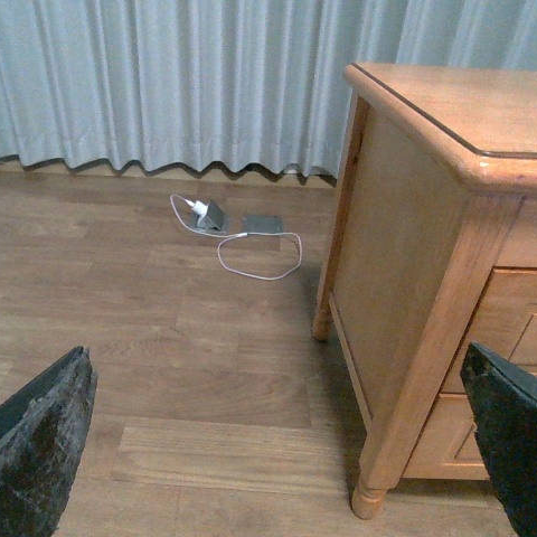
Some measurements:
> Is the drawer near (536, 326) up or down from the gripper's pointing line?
down
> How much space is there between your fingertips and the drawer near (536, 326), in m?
0.40
